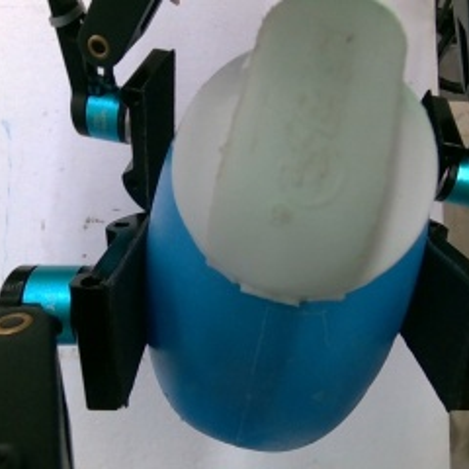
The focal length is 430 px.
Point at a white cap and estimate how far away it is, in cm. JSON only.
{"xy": [309, 155], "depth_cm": 6.5}
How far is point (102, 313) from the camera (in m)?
0.08
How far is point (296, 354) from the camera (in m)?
0.08
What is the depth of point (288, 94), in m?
0.07
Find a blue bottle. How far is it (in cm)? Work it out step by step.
Location: (260, 372)
Endpoints: (158, 185), (421, 254)
Size in the image = sqrt((421 - 158)^2 + (254 - 185)^2) = 272 px
Real size: about 5.3 cm
Depth = focal length * real size / size in the image = 430 * 5.3 / 272 = 8.4 cm
